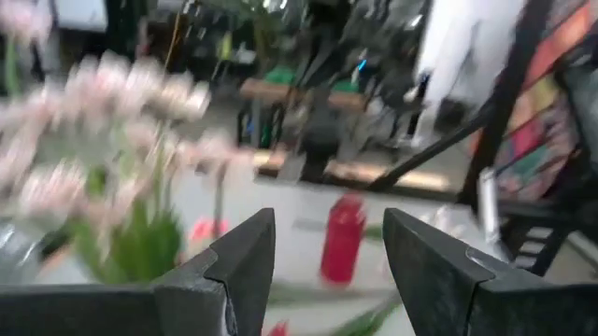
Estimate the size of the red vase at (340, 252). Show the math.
Actual span ≈ 13.8 cm
Edges: (334, 284), (352, 194)
Span in pixels = sqrt((352 - 334)^2 + (284 - 194)^2) = 92 px
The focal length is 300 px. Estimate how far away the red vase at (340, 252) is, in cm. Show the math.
Depth = focal length * actual span / span in pixels = 300 * 13.8 / 92 = 45.0 cm
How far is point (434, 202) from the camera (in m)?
0.71
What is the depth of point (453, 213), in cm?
67.1
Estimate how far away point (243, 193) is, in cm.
65.4
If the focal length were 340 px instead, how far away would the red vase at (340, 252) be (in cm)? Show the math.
Depth = focal length * actual span / span in pixels = 340 * 13.8 / 92 = 51.0 cm
